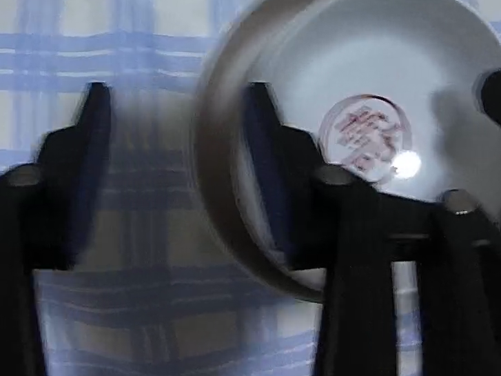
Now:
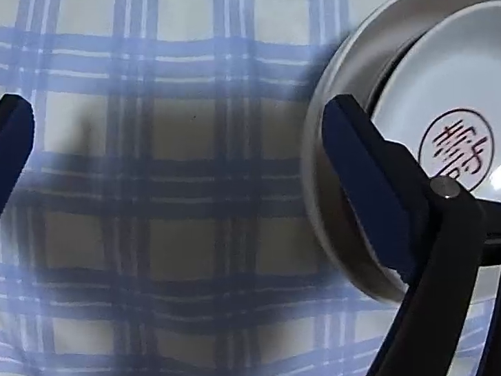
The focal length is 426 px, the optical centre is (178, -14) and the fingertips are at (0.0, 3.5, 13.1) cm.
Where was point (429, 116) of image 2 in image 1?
[330, 102]
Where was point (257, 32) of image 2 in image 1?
[156, 26]
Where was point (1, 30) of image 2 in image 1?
out of view
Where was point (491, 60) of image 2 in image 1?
[394, 43]
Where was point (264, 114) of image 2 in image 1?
[164, 105]
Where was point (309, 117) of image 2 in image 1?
[207, 107]
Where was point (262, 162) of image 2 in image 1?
[164, 153]
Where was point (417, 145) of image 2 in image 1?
[318, 131]
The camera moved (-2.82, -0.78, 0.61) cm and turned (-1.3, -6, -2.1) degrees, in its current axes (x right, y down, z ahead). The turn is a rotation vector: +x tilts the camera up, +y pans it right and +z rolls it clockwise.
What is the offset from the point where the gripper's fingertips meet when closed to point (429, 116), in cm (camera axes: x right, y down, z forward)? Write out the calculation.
Same point in image 1: (330, 102)
Lens distortion: too large to triangulate
Estimated depth ≈ 15.3 cm
Right of the camera ≈ 10.7 cm
Down from the camera ≈ 5.6 cm
From the fingertips = (right, down, depth) - fingertips = (10.7, 5.6, 15.3) - (0.0, 3.5, 13.1) = (10.7, 2.1, 2.2) cm
Between the fingers? no
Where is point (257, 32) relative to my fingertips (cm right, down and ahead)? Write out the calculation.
Same point in image 1: (156, 26)
Lens distortion: small
Without the rotation = (156, 26) rotated by (1.3, 6, 2.1) degrees = (199, 16)
Parallax in x = 199 - 257 = -58 px
Pixels from centre = 199 - 178 = 21 px
Depth = (focal length × move right - pixels from centre × move ahead) / parallax = (426 × (-2.82) - 21 × 0.61) / (-58) = (-1201.32 - 12.81) / (-58) = -1214.13 / (-58) = 20.9 cm
Right of the camera = (x - centre x) × depth / focal length = (257 - 178) × 20.9 / 426 = 3.9 cm
Down from the camera = (y - centre y) × depth / focal length = (32 - (-14)) × 20.9 / 426 = 2.3 cm
From the fingertips = (right, down, depth) - fingertips = (3.9, 2.3, 20.9) - (0.0, 3.5, 13.1) = (3.9, -1.2, 7.8) cm
Between the fingers? no
